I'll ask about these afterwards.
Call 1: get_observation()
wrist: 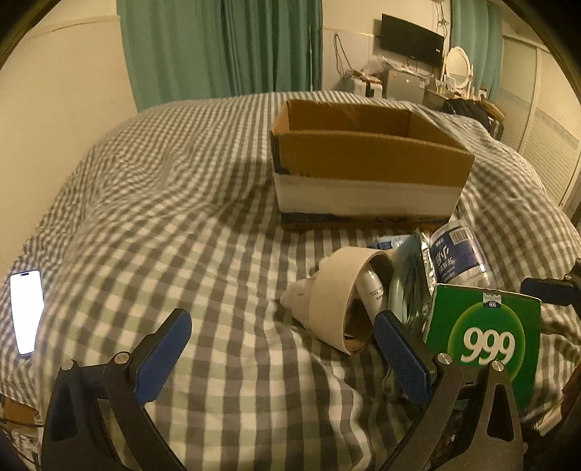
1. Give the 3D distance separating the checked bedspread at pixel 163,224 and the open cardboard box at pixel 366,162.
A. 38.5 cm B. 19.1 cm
B. 19.1 cm
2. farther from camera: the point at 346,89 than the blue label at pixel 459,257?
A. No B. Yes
B. Yes
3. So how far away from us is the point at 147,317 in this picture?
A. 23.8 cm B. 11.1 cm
B. 11.1 cm
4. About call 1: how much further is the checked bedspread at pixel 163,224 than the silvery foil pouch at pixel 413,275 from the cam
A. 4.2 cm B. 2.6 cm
B. 2.6 cm
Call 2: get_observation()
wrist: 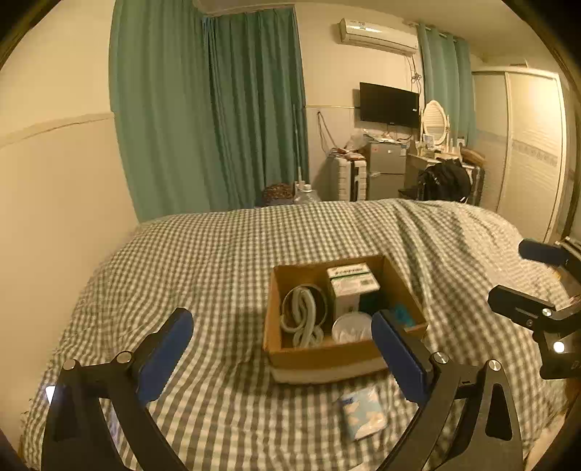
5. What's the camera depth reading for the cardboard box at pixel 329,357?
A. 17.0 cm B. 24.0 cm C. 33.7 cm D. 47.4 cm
B. 24.0 cm
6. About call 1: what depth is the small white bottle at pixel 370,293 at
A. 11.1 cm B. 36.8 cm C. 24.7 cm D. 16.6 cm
D. 16.6 cm
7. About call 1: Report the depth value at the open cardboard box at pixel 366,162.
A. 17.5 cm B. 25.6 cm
A. 17.5 cm
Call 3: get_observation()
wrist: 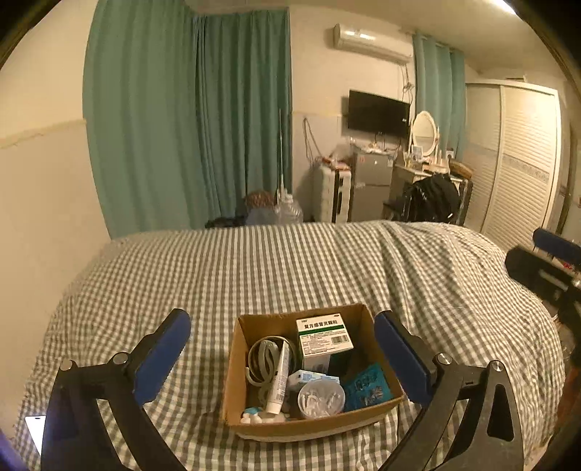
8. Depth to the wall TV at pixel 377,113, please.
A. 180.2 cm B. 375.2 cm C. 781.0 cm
A. 180.2 cm
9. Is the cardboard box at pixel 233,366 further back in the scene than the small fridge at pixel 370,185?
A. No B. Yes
A. No
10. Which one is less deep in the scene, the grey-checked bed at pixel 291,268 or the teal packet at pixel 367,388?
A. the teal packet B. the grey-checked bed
A. the teal packet
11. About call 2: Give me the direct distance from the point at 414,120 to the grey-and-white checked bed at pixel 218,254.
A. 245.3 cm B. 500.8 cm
A. 245.3 cm
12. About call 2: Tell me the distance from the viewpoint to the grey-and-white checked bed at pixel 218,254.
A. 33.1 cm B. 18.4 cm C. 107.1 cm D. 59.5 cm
D. 59.5 cm
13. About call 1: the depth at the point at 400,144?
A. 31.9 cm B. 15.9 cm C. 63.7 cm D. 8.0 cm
B. 15.9 cm
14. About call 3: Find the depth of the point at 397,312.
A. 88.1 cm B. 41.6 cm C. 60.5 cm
B. 41.6 cm
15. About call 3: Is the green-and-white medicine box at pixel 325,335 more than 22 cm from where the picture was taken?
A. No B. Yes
B. Yes
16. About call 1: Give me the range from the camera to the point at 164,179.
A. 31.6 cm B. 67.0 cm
A. 31.6 cm
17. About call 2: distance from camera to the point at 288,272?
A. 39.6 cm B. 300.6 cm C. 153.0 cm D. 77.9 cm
A. 39.6 cm
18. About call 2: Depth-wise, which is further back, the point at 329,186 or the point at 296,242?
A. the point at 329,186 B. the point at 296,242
A. the point at 329,186
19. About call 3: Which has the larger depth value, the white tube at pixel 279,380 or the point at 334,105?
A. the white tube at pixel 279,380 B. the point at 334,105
B. the point at 334,105
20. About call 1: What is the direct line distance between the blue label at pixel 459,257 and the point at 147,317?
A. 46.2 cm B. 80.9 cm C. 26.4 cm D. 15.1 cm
C. 26.4 cm
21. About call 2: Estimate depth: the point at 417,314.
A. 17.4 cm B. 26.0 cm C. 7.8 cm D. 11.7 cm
B. 26.0 cm
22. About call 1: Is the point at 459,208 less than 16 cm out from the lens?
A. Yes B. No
B. No
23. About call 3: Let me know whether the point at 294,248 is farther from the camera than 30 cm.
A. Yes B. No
A. Yes
